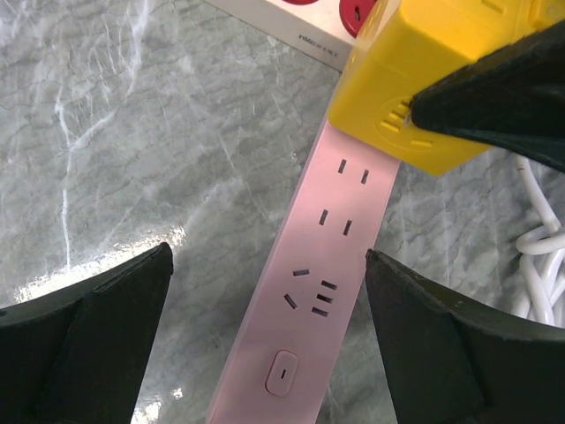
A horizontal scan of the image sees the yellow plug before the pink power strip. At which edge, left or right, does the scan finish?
left

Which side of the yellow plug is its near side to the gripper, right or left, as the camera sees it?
left

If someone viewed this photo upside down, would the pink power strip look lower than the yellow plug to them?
no

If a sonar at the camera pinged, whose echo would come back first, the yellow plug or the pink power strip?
the yellow plug

